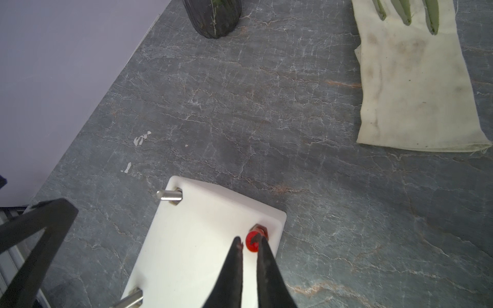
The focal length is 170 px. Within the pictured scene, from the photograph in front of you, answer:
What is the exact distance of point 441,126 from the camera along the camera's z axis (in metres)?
0.21

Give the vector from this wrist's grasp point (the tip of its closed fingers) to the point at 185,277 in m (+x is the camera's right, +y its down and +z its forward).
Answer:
(-0.049, 0.042, 0.039)

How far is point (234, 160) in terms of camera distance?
0.27 metres

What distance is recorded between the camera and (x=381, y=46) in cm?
22.8

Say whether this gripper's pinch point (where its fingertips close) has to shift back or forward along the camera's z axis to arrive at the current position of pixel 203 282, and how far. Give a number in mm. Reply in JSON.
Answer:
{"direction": "forward", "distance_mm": 35}

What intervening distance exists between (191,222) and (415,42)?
0.34 meters

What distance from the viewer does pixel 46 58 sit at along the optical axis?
1.009 ft

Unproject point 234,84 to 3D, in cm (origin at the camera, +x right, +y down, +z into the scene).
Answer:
(-2.3, -10.6, 30.2)

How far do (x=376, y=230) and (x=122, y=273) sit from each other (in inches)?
14.18

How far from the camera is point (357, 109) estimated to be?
0.24 meters

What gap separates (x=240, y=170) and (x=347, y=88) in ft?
0.63

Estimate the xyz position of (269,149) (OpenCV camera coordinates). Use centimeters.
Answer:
(3.2, -0.1, 25.8)

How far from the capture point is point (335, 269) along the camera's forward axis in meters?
0.20

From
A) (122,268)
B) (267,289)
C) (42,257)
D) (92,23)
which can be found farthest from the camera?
(92,23)

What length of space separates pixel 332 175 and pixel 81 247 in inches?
16.55

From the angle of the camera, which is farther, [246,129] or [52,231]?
[246,129]

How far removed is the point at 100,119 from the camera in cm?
36.2

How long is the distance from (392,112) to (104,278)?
46.7 centimetres

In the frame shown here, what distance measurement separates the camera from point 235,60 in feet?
1.03

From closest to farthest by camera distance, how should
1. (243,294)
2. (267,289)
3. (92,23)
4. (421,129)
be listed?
1. (267,289)
2. (243,294)
3. (421,129)
4. (92,23)

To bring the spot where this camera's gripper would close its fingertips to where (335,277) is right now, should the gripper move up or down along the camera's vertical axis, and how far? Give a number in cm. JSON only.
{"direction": "down", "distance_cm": 8.8}

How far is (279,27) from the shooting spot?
1.017 feet

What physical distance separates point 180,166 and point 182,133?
0.06 meters

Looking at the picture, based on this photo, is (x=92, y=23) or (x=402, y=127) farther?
(x=92, y=23)

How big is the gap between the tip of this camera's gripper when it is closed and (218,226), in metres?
0.05

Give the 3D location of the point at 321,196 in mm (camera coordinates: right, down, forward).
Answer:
(96, 56, 226)

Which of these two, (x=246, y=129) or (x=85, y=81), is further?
(x=85, y=81)
